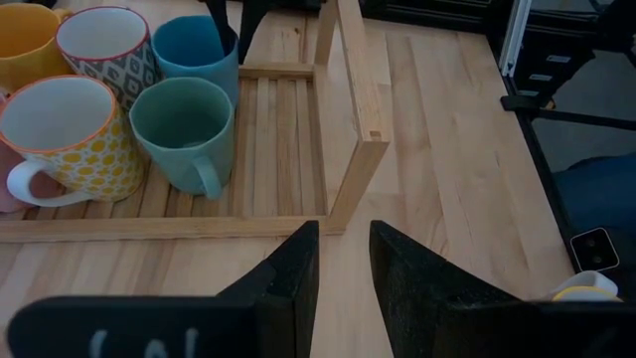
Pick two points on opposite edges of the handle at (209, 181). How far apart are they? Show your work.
Real size: about 4.1 cm
Edge pixels: (200, 157), (217, 198)
Size in the image = sqrt((217 - 200)^2 + (198 - 157)^2) = 44 px
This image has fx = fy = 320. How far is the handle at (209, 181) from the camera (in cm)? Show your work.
Distance from the camera = focal length * real size / size in the image = 320 * 4.1 / 44 = 29.8 cm
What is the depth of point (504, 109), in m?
0.496
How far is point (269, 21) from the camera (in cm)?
53.4
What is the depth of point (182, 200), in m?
0.352
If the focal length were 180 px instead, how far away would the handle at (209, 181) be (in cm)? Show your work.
Distance from the camera = focal length * real size / size in the image = 180 * 4.1 / 44 = 16.8 cm
